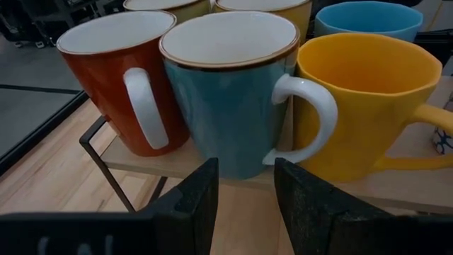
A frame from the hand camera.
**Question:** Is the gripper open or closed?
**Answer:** The gripper is open.

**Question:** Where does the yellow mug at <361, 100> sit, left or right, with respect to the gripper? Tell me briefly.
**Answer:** Right, no doubt.

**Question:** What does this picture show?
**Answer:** Several colorful mugs stand close together on a light wooden shelf, with dark gripper fingers in front of them.

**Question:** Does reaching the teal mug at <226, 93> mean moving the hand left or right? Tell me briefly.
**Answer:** Looks like left.

